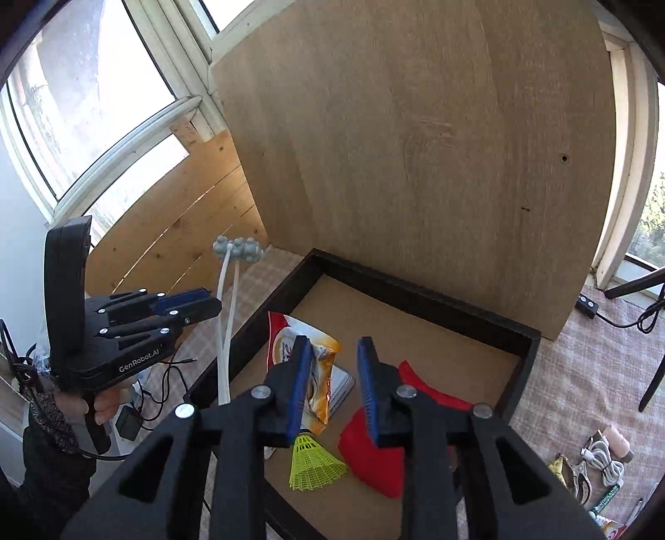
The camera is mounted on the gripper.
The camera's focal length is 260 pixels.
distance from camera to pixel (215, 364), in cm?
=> 33.2 cm
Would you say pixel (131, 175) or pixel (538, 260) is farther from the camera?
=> pixel (131, 175)
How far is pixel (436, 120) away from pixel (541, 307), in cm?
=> 22.5 cm
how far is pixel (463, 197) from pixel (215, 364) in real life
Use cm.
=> 38.0 cm
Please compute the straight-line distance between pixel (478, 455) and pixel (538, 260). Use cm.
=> 22.7 cm
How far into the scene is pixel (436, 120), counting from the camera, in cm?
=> 18.8 cm
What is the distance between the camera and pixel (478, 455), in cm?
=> 4.7 cm
